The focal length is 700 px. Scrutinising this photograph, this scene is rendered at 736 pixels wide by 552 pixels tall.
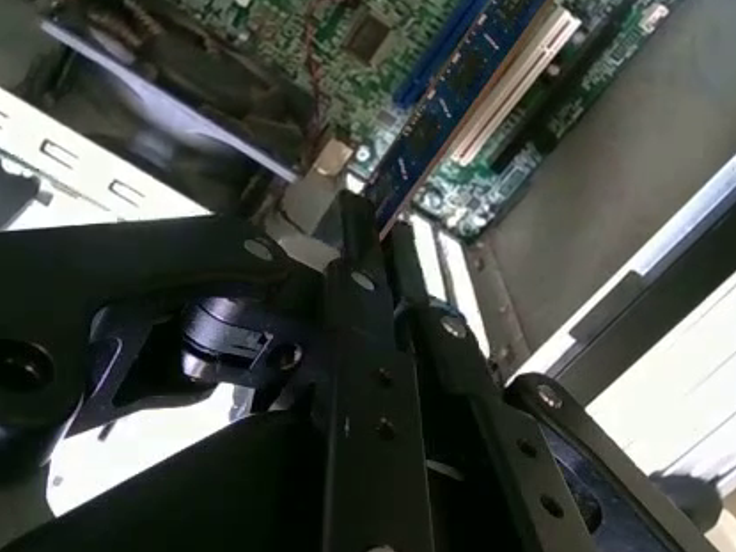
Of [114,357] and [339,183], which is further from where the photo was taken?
[339,183]

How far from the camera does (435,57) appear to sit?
0.341 metres

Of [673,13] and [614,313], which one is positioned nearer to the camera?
[614,313]

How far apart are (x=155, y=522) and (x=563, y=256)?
273mm

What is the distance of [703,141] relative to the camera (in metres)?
0.274

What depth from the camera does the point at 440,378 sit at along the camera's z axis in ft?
0.353

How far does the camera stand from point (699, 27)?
31.4cm

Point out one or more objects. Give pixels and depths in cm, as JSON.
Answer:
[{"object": "ram", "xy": [490, 48], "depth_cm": 15.5}]

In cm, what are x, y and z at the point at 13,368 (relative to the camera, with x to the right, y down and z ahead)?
(-3.7, 1.0, 7.1)

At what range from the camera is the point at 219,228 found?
11.0cm

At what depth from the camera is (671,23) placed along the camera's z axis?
0.335m

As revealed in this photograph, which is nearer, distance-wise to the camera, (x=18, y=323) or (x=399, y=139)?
(x=18, y=323)

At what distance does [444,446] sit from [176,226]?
1.99 inches

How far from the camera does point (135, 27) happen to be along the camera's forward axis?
24.1 centimetres

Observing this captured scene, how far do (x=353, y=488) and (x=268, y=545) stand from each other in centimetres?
1.0

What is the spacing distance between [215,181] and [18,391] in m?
0.165

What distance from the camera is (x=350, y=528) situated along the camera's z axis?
6.7cm

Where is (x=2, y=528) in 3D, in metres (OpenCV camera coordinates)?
(-0.034, 0.024, 0.064)
